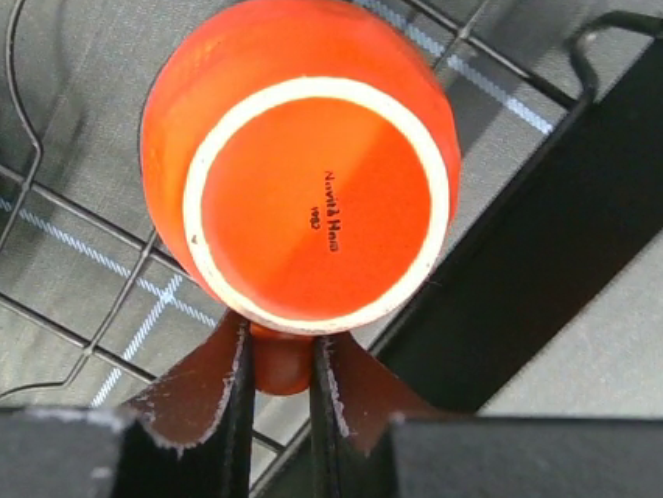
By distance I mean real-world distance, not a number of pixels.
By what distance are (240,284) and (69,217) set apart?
117 mm

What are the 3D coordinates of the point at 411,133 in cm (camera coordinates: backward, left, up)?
(-8.4, -1.1, 1.6)

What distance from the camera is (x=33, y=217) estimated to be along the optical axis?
182 millimetres

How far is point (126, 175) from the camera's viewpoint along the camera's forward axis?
17.6cm

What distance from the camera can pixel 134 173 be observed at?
175 millimetres

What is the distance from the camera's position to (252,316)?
9.0 cm

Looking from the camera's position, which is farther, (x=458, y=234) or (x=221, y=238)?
(x=458, y=234)

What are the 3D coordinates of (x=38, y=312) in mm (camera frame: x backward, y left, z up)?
(-197, 98, -21)

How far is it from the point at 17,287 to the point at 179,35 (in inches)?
3.92

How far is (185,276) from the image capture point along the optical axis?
0.189 meters

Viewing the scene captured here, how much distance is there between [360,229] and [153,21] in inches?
4.08

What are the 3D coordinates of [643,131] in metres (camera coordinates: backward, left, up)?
(-0.118, -0.059, 0.022)

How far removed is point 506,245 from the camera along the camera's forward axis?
0.463 feet

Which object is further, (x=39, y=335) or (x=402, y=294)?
(x=39, y=335)

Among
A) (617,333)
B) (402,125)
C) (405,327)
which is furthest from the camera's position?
(617,333)

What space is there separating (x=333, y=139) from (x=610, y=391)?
165 millimetres

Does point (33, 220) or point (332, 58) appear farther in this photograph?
point (33, 220)

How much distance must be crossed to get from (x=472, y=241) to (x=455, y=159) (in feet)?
0.207

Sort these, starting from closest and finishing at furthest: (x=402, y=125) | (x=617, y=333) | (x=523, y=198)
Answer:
(x=402, y=125), (x=523, y=198), (x=617, y=333)

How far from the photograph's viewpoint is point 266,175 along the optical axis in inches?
3.29

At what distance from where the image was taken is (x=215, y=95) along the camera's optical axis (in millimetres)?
84

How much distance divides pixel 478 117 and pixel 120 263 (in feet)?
0.380

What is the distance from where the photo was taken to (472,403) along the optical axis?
121 mm
